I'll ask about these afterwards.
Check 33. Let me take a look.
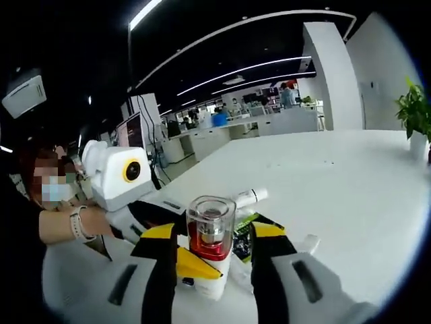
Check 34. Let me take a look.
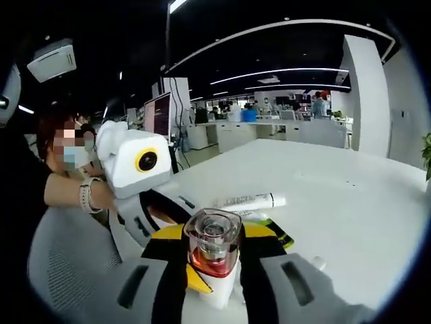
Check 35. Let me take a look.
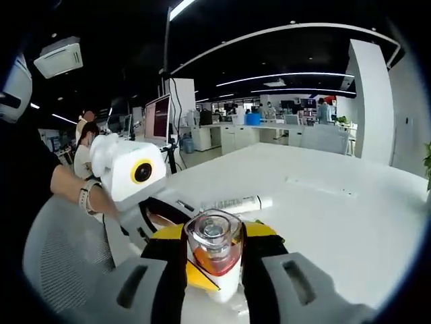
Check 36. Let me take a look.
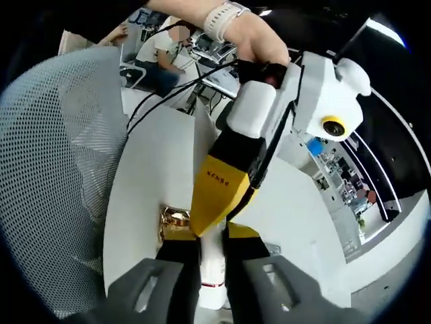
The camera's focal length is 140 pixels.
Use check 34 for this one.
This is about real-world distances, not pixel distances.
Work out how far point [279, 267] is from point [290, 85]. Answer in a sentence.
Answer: The actual distance between point [279, 267] and point [290, 85] is close to 19.3 ft.
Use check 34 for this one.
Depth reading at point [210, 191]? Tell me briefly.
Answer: The camera is separated from point [210, 191] by 1.5 ft.
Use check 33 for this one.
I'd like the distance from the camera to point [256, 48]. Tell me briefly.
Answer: The z-distance from the camera to point [256, 48] is 9.0 ft.
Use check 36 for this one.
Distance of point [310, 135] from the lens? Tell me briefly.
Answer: Point [310, 135] appears at a camera distance of 7.5 ft.
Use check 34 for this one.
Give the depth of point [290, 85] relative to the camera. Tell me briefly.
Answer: Looking through the camera, point [290, 85] is about 14.0 ft away.
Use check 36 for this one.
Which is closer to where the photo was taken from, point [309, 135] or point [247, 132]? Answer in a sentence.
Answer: Comparing point [309, 135] and point [247, 132], the smaller distance from the camera belongs to point [247, 132].
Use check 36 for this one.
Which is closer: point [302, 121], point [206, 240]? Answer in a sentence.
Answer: In the comparison between point [302, 121] and point [206, 240], the closer to the camera is point [206, 240].
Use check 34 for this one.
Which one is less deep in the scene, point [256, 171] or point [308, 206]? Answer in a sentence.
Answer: Comparing point [256, 171] with point [308, 206], the nearer to the camera is point [308, 206].
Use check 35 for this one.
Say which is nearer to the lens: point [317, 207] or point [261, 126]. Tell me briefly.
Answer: Depth-wise, of point [317, 207] and point [261, 126], the nearer is point [317, 207].
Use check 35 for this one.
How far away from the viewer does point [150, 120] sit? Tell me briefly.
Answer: The depth at point [150, 120] is 2.5 ft.
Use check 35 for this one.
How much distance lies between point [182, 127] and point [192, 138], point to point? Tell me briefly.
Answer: As the crow flies, point [182, 127] to point [192, 138] is 2.0 ft.
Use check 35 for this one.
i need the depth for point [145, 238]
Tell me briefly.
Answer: The depth at point [145, 238] is 0.4 ft.
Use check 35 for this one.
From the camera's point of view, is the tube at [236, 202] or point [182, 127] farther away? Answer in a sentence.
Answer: Between the tube at [236, 202] and point [182, 127], the one that lies farther from the camera is point [182, 127].
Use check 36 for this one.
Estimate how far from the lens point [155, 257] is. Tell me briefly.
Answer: The distance between the lens and point [155, 257] is 0.5 ft.
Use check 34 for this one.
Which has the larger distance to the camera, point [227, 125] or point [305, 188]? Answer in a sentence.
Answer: When point [227, 125] and point [305, 188] are compared by camera distance, the farther is point [227, 125].
